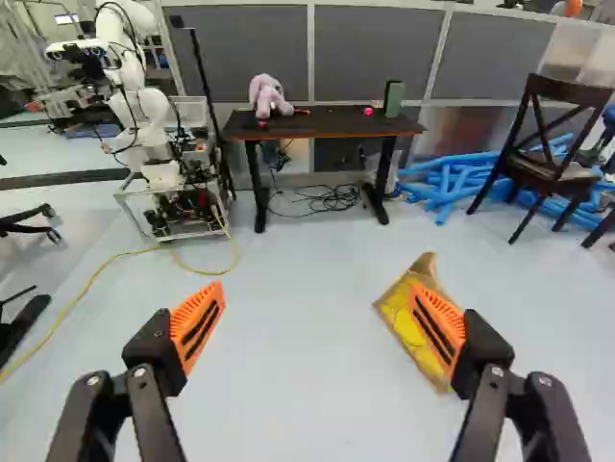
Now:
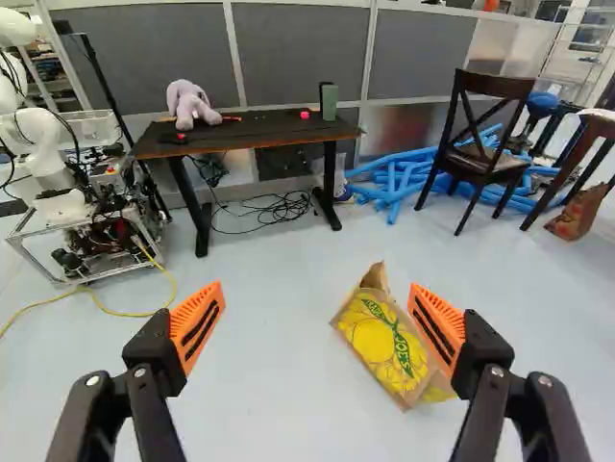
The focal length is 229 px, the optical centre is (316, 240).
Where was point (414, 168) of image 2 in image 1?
[471, 172]
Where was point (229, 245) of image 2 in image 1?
[283, 226]
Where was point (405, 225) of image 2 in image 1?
[455, 228]
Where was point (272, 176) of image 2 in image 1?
[326, 168]
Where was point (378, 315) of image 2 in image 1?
hidden
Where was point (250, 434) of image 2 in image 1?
[296, 383]
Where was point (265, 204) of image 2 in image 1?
[317, 193]
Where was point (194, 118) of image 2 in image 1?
[271, 109]
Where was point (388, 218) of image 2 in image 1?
[437, 218]
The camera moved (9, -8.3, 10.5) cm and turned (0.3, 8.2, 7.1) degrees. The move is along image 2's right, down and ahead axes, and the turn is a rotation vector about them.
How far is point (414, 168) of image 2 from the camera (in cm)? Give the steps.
Match in image 1: (471, 172)
Lens distortion: small
With the camera's turn undone = (471, 172) rotated by (-0.3, -8.2, -7.1) degrees = (419, 163)
Parallax in x = 419 - 414 = 5 px, too small to triangulate
Depth ≈ 200.7 cm
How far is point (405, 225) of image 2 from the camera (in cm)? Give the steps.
Match in image 1: (455, 228)
Lens distortion: small
With the camera's turn undone = (455, 228) rotated by (-0.3, -8.2, -7.1) degrees = (411, 216)
Parallax in y = 216 - 225 = -9 px, too small to triangulate
Depth ≈ 164.3 cm
